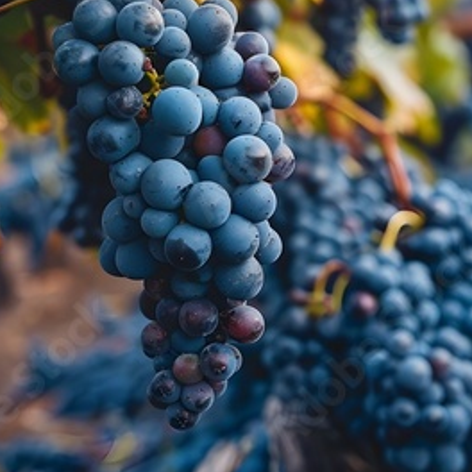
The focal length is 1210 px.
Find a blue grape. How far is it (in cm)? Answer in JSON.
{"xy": [165, 185], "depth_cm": 39.4}
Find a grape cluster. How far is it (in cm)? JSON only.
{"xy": [181, 172], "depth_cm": 39.8}
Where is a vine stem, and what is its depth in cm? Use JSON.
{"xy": [24, 0], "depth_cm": 41.0}
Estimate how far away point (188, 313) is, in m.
0.40
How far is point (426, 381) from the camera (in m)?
0.53
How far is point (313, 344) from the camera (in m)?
0.56
